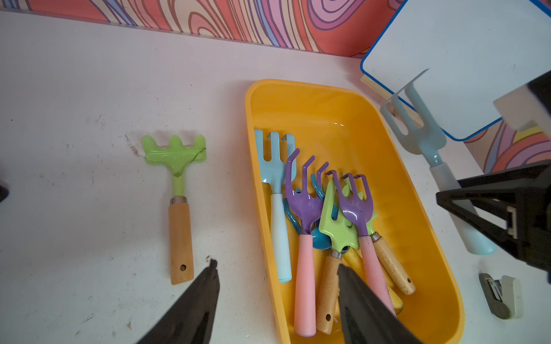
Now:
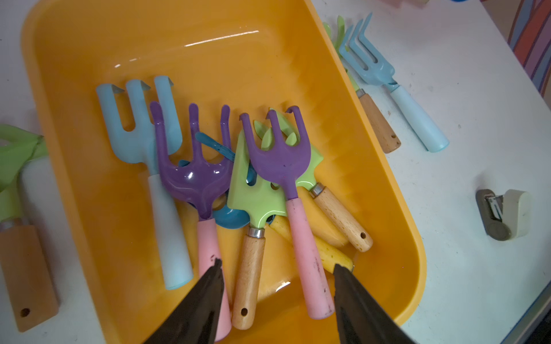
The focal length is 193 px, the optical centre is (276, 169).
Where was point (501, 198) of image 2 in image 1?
[498, 282]
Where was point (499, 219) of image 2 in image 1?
[500, 300]
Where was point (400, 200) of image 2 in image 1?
[441, 253]
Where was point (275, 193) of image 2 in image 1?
[350, 230]
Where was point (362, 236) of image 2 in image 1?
[408, 280]
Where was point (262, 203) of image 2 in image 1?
[342, 234]
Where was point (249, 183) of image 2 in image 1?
[333, 218]
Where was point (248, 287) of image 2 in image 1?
[332, 296]
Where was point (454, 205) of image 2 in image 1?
[465, 280]
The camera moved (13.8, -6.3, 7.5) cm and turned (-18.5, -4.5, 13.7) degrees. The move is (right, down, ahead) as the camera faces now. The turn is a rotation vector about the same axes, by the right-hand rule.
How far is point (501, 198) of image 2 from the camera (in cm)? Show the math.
Same point in image 1: (498, 282)
Lens distortion: small, but non-square pixels can throw off triangulation
Estimated depth: about 26.8 cm
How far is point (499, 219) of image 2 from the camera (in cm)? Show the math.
Same point in image 1: (500, 300)
Lens distortion: small, but non-square pixels can throw off triangulation
Estimated depth: about 26.7 cm
